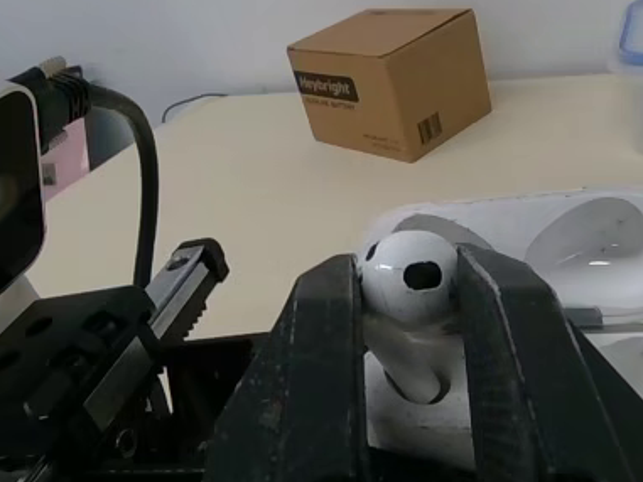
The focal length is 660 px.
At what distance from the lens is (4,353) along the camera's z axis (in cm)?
13.5

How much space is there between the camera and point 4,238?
12.4 centimetres

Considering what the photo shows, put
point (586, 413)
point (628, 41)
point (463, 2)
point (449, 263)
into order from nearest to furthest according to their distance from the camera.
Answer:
point (586, 413) < point (449, 263) < point (628, 41) < point (463, 2)

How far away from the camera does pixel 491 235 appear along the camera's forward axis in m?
0.109

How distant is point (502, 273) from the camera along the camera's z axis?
0.269 feet

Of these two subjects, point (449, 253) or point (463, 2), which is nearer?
point (449, 253)

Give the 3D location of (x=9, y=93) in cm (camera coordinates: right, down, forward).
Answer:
(-5.4, -2.6, 11.6)

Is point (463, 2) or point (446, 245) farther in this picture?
point (463, 2)

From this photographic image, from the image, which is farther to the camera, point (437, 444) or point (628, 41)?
point (628, 41)

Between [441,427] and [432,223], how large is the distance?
0.033 m

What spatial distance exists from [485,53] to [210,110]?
351 mm

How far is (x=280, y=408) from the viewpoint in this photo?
0.215 ft

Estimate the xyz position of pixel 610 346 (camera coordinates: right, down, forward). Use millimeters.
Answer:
(44, 16, 100)

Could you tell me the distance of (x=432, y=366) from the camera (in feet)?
0.320

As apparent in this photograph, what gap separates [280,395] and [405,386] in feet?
0.124

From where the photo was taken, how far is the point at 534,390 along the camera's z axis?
0.211 feet

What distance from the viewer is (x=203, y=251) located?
0.179 meters

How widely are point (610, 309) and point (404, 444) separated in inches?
1.51

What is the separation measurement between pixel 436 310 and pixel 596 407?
1.22 inches

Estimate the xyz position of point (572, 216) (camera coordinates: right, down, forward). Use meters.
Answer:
(0.041, -0.004, 0.106)

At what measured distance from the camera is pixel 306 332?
74 millimetres

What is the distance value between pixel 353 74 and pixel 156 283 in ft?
1.352

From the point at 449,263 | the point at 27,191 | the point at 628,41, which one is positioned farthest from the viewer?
the point at 628,41
